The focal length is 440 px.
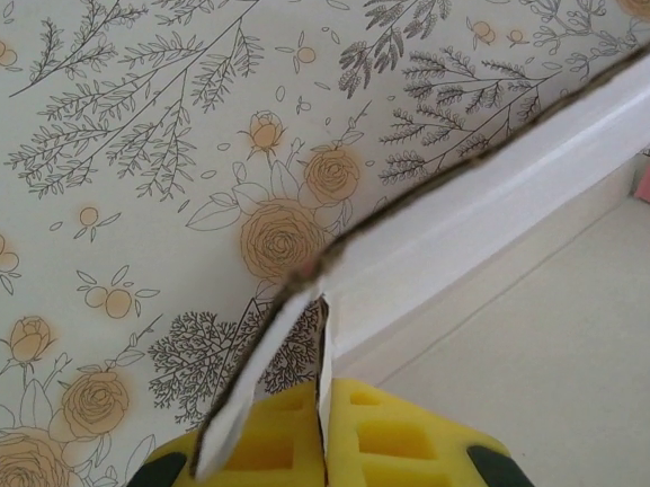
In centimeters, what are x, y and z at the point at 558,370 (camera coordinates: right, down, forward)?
(10.8, 5.9, 20.4)

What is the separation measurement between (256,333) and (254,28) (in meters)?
0.153

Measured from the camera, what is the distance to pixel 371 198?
0.216 meters

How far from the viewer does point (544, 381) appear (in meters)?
0.203

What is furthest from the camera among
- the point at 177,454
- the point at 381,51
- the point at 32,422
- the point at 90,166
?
the point at 381,51

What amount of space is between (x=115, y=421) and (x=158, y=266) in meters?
0.068

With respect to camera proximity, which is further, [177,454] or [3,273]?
[3,273]

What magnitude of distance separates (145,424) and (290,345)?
0.230 feet

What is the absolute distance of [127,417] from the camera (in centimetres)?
18.6

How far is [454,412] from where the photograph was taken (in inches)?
7.69

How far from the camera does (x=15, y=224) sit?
19.3cm

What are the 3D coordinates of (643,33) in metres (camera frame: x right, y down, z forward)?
(0.185, -0.122, 0.254)

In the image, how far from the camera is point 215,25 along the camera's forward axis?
0.221m

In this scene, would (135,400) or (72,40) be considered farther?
(72,40)

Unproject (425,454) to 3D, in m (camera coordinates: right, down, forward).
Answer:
(0.015, 0.032, 0.067)

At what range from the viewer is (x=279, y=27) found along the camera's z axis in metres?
0.225

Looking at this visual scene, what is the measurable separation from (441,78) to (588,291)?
131 mm

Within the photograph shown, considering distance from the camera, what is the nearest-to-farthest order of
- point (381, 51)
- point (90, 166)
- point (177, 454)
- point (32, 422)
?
point (177, 454) < point (32, 422) < point (90, 166) < point (381, 51)

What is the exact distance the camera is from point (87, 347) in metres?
0.189

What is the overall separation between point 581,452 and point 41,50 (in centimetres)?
31.4

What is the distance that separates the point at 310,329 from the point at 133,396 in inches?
3.23

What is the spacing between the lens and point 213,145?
8.29 inches

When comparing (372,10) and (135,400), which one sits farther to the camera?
(372,10)
